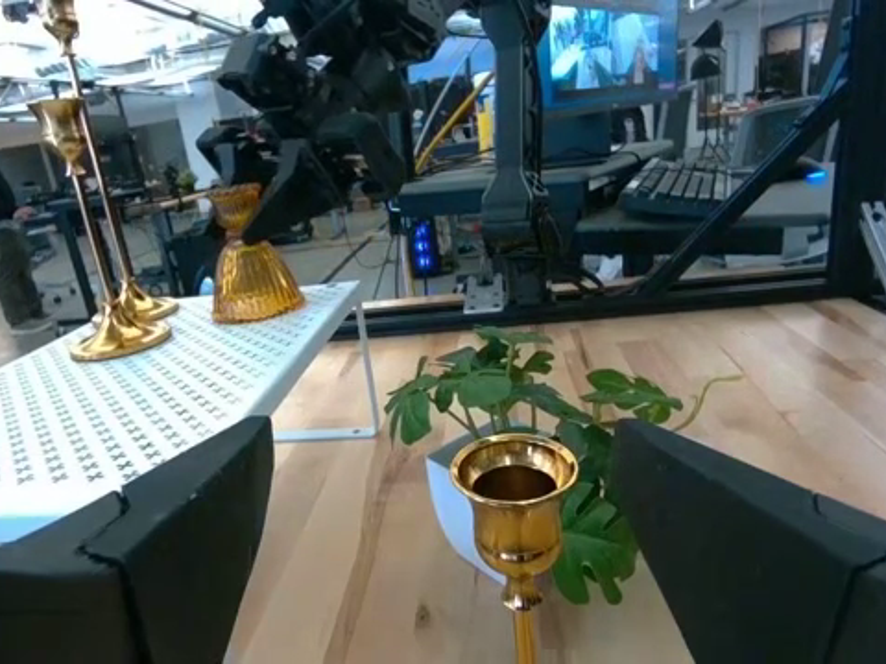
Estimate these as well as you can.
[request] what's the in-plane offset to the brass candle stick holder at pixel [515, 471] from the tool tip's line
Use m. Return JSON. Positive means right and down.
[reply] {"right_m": 0.024, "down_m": 0.034}
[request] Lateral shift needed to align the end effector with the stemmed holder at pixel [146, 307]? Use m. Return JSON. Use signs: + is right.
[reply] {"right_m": -0.200}
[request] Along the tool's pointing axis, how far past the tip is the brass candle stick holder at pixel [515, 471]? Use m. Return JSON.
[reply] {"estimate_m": 0.044}
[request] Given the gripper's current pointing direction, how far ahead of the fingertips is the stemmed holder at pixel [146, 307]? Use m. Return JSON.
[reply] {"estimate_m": 0.344}
